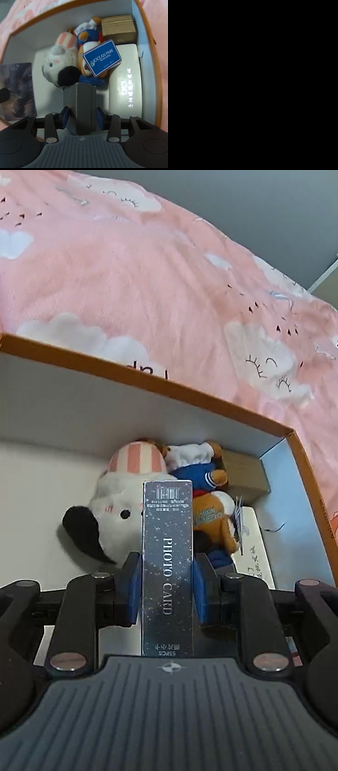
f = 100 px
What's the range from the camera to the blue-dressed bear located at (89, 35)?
About 0.165 meters
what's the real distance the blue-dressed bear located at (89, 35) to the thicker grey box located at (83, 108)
About 0.118 meters
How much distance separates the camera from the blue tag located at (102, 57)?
About 0.156 meters
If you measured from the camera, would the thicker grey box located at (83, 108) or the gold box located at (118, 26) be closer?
The thicker grey box
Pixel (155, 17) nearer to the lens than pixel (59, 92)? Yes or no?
Yes
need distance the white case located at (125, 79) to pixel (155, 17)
About 0.142 meters
